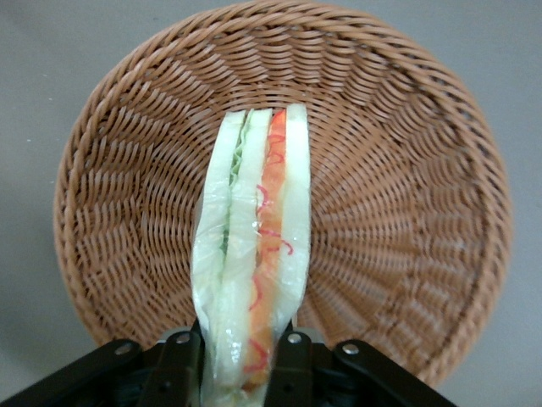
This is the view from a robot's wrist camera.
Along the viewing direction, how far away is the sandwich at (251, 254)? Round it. Around 0.14 metres.
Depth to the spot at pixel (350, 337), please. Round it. Around 0.26 metres.
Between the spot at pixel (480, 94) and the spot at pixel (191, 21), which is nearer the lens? The spot at pixel (191, 21).
